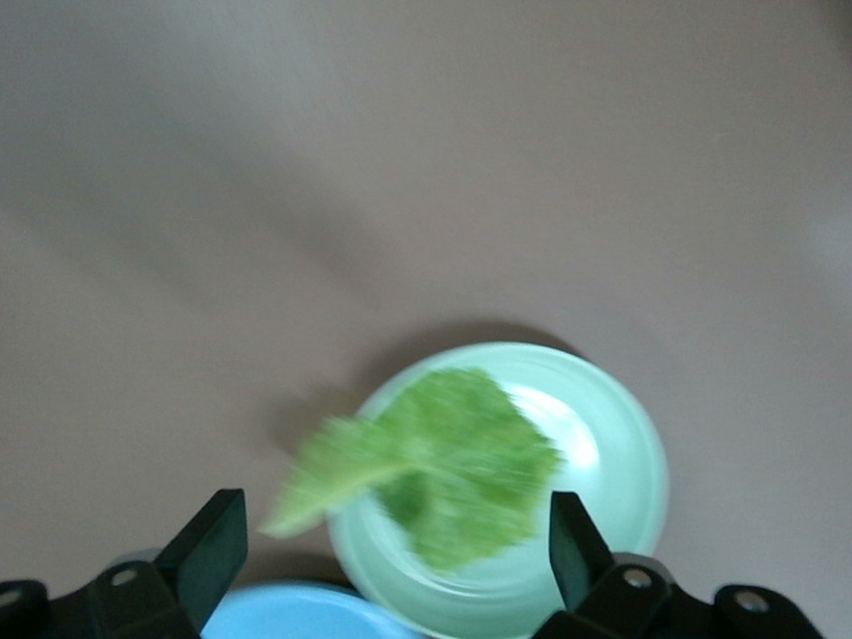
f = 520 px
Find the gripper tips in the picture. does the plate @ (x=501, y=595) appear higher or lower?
Lower.
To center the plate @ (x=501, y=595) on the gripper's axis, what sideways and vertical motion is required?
Right: 5.6 centimeters, down: 12.8 centimeters.
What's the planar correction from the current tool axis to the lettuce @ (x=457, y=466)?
Right: 2.6 centimeters, down: 3.6 centimeters.
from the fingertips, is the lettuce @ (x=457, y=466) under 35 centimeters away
Yes.
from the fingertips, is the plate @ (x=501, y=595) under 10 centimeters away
No.
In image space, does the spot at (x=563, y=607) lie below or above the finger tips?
Below.
